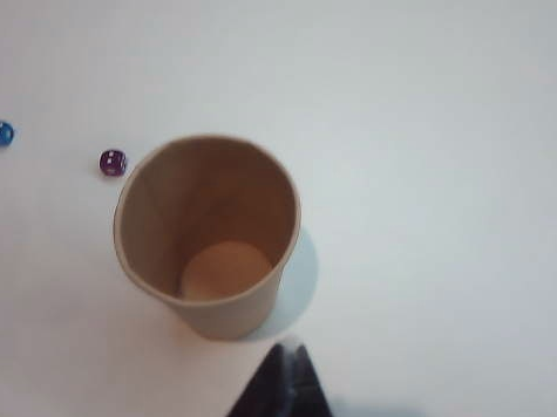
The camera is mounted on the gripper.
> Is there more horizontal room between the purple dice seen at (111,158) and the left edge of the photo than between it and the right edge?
No.
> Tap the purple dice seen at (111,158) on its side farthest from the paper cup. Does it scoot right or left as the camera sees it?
Right.
